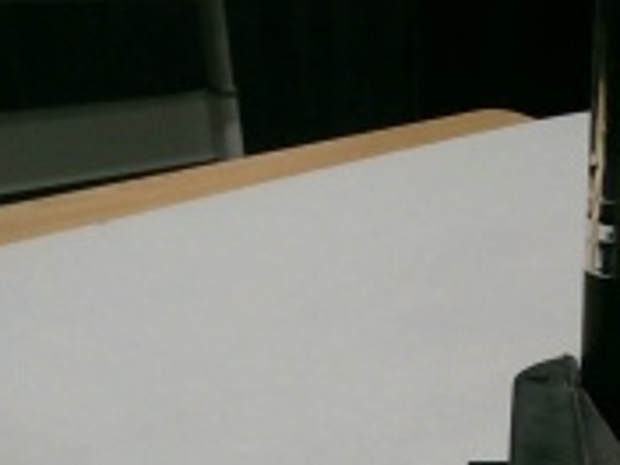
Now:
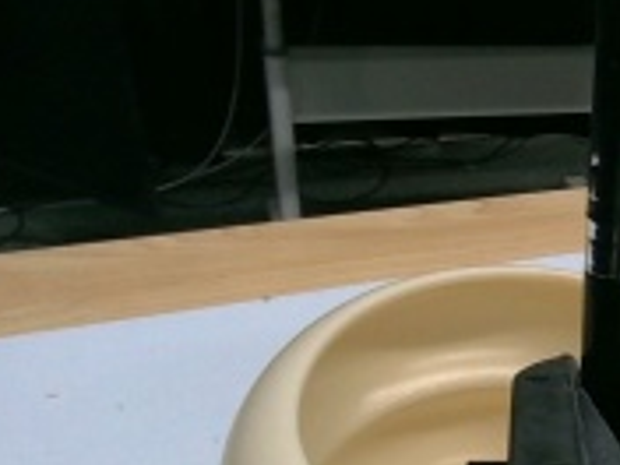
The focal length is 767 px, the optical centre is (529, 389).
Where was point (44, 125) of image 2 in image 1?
out of view
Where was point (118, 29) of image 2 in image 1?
out of view
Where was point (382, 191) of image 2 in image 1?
out of view
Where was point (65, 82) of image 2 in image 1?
out of view
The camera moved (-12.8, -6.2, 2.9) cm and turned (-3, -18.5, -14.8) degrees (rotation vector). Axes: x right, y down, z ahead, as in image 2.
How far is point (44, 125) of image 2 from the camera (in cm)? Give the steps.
Match in image 1: out of view, so can't triangulate
Depth by eye ~ 137.2 cm
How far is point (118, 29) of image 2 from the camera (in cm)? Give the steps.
Match in image 1: out of view, so can't triangulate
Depth by eye ~ 122.4 cm
